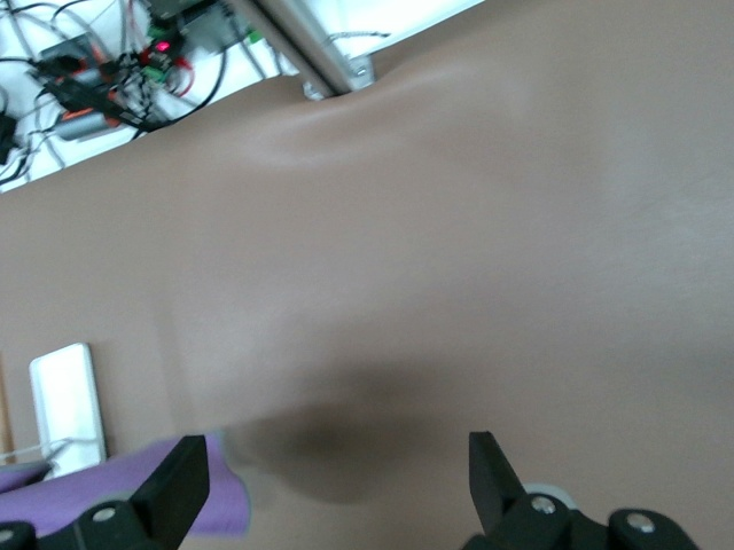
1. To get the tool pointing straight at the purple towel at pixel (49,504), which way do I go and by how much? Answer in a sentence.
Adjust 22.7 cm left and 12.9 cm down.
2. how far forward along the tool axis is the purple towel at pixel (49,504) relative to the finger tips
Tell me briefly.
15.3 cm in the pointing direction.
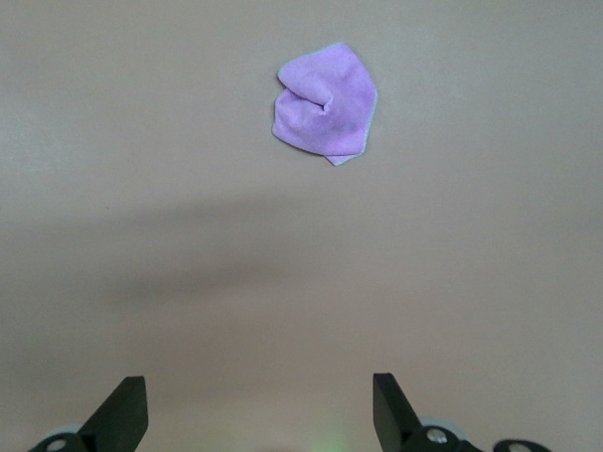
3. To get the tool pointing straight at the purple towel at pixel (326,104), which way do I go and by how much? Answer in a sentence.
Adjust 6.5 cm right and 19.7 cm up.
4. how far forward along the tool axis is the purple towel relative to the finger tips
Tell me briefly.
36.7 cm in the pointing direction.
